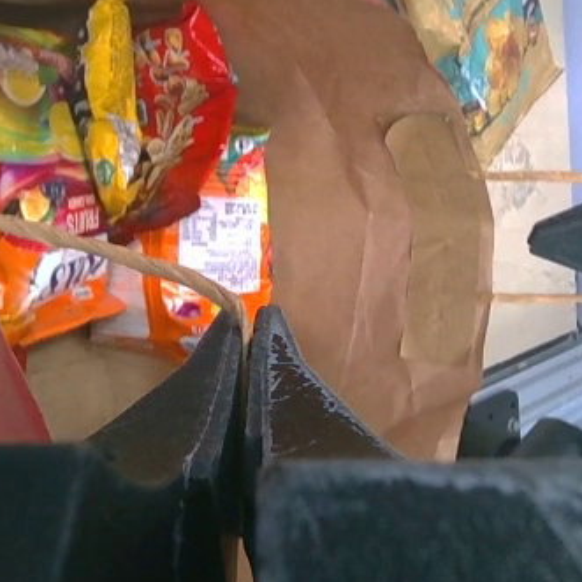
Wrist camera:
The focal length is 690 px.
In this picture, the red packet seen at x=185, y=99 is left of the gripper or right?
Left.

In which lateral direction, left or right, does the yellow packet seen at x=109, y=111 sit relative to the gripper?
Left.

find the forward offset of the yellow packet seen at x=109, y=111 from the fingertips along the gripper's axis
About 7 inches.

